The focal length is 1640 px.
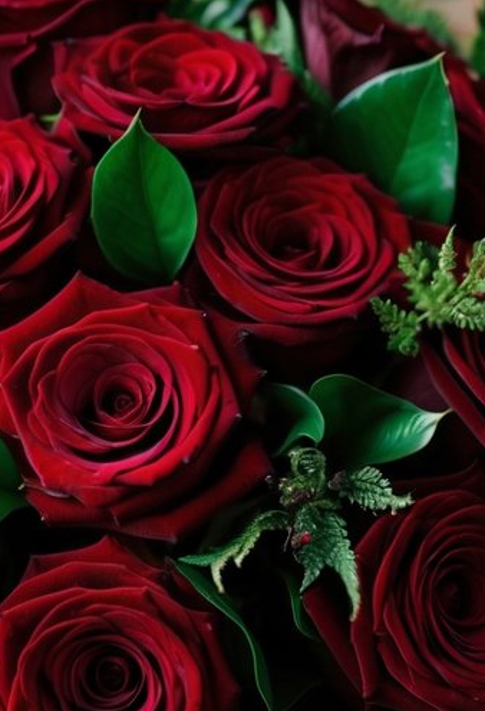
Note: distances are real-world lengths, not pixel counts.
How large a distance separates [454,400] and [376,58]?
0.15 m

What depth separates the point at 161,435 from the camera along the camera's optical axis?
50cm

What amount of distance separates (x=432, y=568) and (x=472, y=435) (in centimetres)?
5

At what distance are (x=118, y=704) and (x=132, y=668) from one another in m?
0.01

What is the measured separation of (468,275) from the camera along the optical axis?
513 mm

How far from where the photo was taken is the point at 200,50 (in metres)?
0.58

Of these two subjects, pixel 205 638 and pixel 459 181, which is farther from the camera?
pixel 459 181

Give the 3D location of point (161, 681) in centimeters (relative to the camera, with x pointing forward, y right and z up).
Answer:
(50, -2, -10)

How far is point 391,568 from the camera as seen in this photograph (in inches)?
20.0

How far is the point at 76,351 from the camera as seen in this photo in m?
0.51

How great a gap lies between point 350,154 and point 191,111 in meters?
0.07

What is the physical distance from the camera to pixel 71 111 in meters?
0.56

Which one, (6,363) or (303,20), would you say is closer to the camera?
(6,363)

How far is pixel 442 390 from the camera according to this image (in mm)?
523

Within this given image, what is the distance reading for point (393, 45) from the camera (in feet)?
2.00

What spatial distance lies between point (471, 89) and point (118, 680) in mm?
251

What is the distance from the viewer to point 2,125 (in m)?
0.57

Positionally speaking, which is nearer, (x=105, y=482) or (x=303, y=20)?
(x=105, y=482)

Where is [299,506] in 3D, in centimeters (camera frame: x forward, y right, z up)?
(52, 2, -5)

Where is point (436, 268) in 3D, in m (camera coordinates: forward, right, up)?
(0.54, 0.06, 0.03)

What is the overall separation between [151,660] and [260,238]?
5.6 inches
